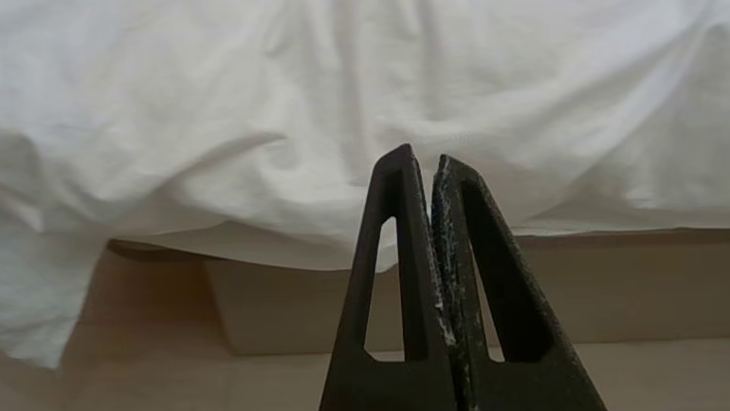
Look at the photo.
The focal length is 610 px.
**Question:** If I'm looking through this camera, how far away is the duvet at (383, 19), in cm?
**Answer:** 41.9 cm

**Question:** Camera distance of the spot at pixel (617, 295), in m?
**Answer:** 0.779 m

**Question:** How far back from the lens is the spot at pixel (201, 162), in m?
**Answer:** 0.420 m

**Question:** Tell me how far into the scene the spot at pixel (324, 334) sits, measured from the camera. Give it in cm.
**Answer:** 81.8 cm

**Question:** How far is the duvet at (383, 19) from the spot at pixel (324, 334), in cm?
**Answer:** 50.3 cm

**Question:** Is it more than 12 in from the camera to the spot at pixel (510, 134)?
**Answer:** Yes

